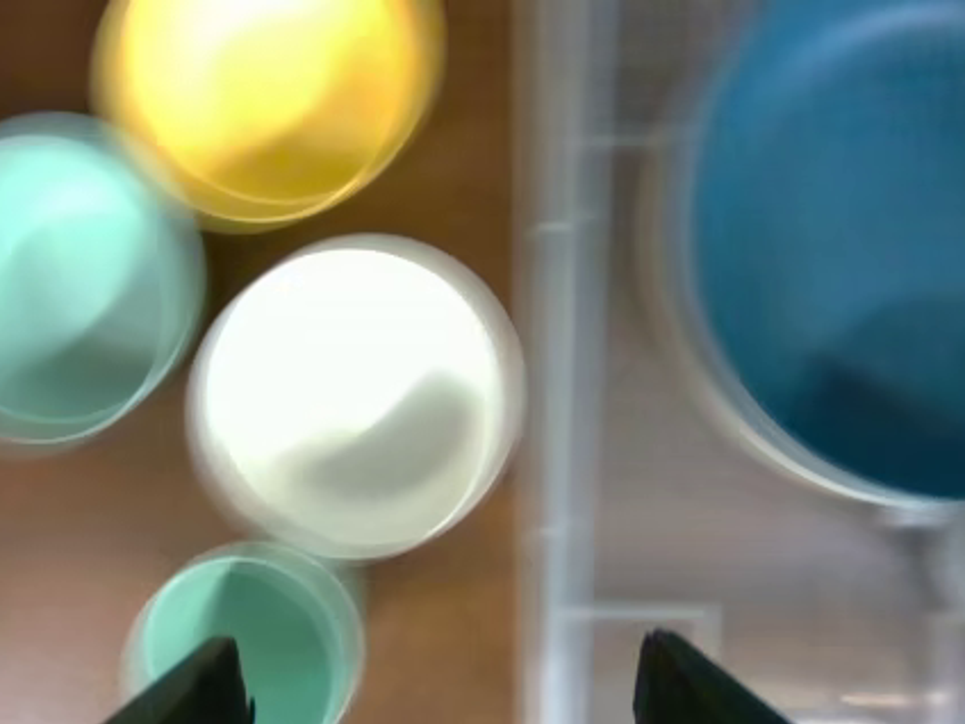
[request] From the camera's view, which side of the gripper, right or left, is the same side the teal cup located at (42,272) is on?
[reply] left
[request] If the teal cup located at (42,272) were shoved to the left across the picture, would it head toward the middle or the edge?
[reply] the edge
